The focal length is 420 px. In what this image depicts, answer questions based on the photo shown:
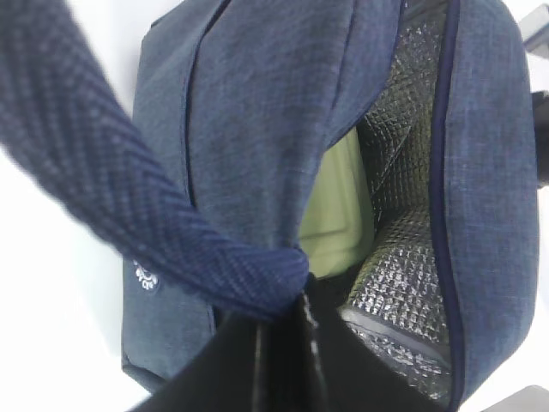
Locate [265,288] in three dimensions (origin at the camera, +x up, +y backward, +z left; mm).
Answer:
(-22, -94, 2)

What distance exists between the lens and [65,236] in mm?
255

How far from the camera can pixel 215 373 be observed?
0.076 meters

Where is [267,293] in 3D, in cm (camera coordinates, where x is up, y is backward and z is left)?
(-2.3, -9.4, 0.2)

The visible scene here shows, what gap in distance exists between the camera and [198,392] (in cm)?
6.9

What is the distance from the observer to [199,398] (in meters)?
0.067

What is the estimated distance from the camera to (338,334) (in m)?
0.090

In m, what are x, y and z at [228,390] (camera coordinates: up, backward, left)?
(-0.033, -0.070, 0.008)

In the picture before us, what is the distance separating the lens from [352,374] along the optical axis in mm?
76

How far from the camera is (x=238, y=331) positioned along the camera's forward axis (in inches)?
3.59

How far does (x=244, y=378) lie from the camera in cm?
7.4

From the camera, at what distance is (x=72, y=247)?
256mm
